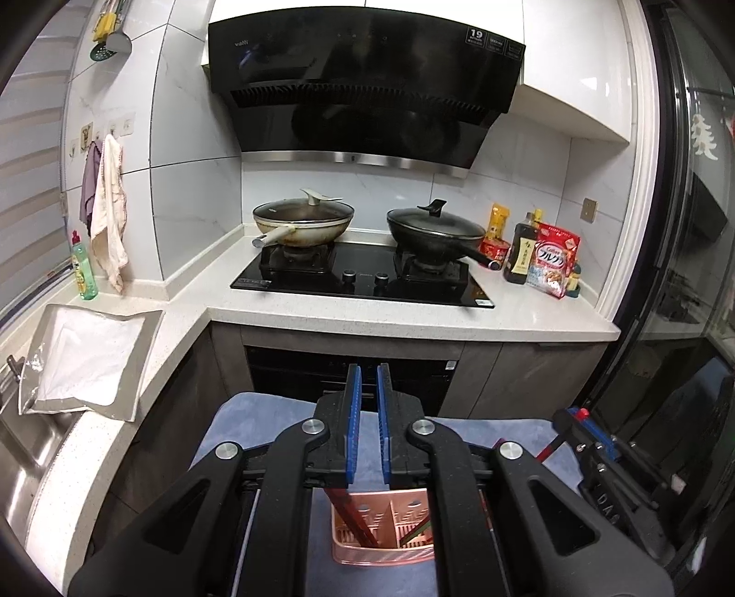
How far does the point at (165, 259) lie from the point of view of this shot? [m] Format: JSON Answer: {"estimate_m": 0.613}
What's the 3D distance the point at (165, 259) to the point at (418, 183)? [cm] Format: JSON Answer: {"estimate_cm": 94.6}
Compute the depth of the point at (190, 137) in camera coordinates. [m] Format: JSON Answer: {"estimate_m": 0.601}
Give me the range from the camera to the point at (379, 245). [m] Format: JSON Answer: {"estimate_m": 1.142}
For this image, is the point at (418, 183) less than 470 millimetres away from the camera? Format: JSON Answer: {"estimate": false}
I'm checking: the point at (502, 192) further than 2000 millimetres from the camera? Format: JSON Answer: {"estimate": false}
